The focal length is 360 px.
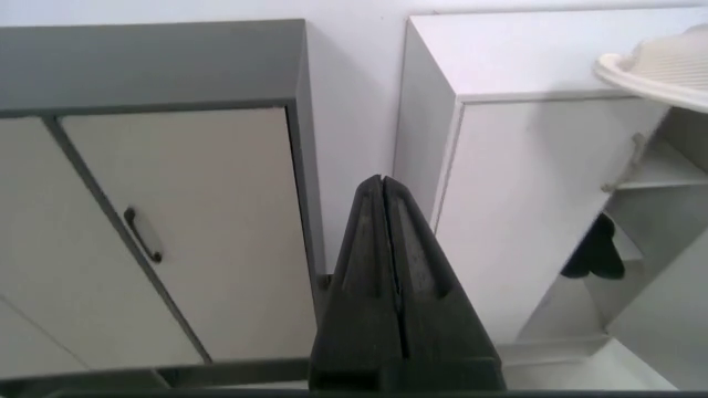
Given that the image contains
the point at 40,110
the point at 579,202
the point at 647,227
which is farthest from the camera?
the point at 647,227

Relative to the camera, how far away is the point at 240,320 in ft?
2.069

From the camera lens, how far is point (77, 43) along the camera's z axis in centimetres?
46.7

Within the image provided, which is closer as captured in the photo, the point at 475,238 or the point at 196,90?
the point at 196,90

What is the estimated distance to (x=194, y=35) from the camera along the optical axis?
1.572 ft

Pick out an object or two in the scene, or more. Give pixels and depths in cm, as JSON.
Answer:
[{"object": "shelf", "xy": [664, 176], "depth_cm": 56.8}]

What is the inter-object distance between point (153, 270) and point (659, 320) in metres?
0.889

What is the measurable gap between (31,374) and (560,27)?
3.616 ft

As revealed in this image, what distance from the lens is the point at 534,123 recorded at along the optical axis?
0.393 m

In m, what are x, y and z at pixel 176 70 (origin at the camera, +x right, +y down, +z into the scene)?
(-0.198, -0.152, 0.407)

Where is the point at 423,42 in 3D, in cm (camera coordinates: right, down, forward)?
(9.2, -21.1, 46.7)

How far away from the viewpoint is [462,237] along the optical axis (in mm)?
516

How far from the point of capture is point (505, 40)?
0.454 m

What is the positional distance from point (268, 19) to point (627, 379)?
1.078 m

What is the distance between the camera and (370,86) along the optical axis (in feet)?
2.056

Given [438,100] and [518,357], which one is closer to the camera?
[438,100]

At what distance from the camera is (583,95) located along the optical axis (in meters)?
0.375

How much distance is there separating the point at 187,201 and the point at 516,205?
41.9 cm
